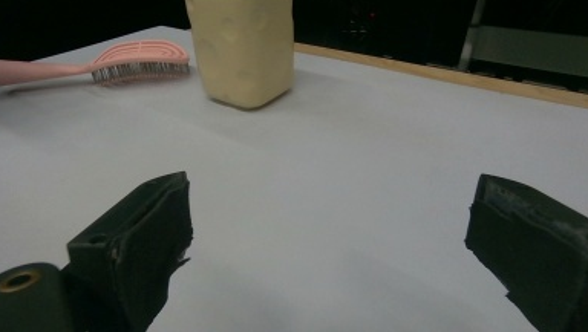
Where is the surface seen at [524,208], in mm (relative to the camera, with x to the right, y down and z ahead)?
(50, 9, 71)

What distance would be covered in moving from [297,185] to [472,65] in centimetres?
164.1

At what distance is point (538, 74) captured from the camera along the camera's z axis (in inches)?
56.92

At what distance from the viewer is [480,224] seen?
0.09 metres

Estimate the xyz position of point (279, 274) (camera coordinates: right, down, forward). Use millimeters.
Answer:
(-8, 61, 185)

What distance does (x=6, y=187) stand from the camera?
0.841 ft

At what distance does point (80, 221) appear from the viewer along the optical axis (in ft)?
0.73

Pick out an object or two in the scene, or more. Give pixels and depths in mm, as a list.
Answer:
- cup [242,42]: 300 mm
- brush [94,68]: 398 mm

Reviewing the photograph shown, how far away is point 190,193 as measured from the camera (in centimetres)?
24.2

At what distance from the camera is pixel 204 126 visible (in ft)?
1.06

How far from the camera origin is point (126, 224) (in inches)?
2.51

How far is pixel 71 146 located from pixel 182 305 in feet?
0.70

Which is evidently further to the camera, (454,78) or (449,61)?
(449,61)

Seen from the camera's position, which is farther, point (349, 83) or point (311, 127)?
point (349, 83)

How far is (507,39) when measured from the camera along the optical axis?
143.4cm

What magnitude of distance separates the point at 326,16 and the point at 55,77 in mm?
1332

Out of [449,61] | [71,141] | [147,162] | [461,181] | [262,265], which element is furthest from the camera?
[449,61]

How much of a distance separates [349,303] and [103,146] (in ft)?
0.84
